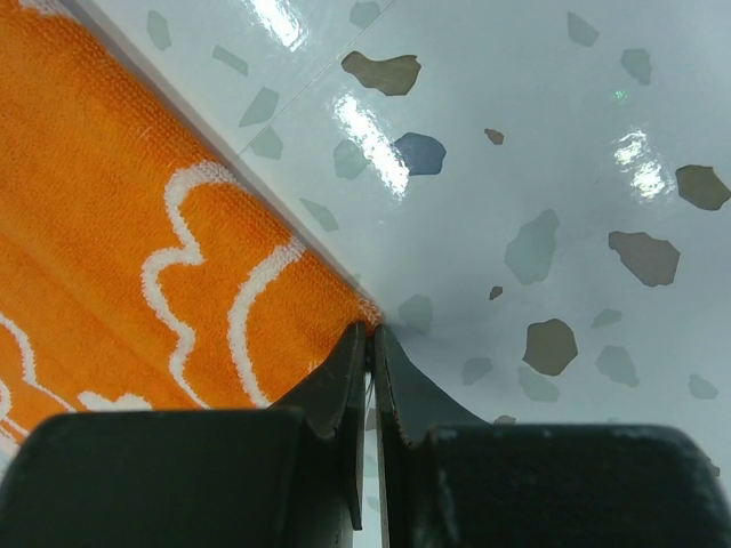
<question>How far from the camera would you say the spot at pixel [337, 381] is? (in cm) Format: JSON</question>
<answer>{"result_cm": 9.4}</answer>
<question>Tell me how far into the scene the spot at pixel [122, 110] sits, measured from the camera. (in cm) Format: JSON</question>
<answer>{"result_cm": 12.9}</answer>
<question>How far away from the viewer does the spot at pixel [336, 377] sit? (in cm) Format: JSON</question>
<answer>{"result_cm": 9.6}</answer>
<question>Looking at this photo, what's the depth of the spot at pixel [350, 305]? (in cm) Format: JSON</question>
<answer>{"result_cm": 14.4}</answer>
